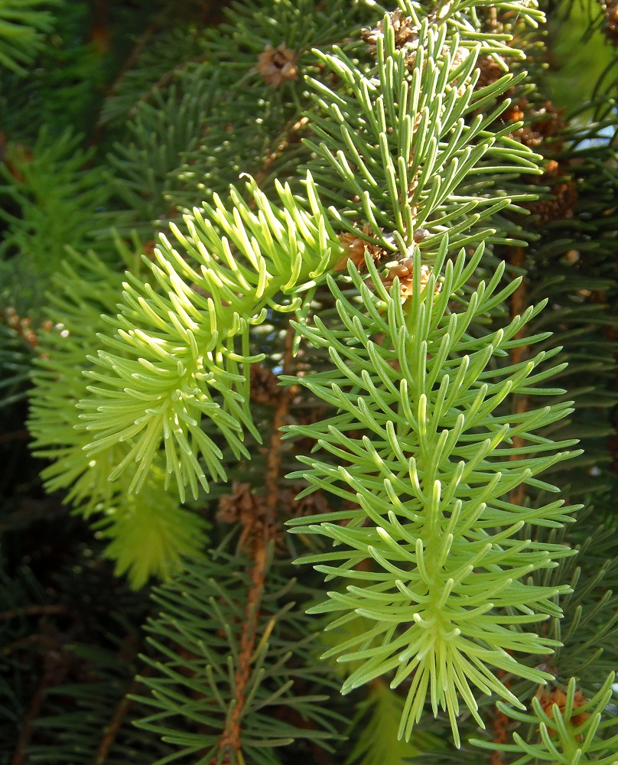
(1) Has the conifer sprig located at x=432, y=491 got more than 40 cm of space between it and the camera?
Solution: no
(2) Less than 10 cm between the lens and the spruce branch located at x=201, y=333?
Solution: no
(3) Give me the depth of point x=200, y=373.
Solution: About 22.5 cm.
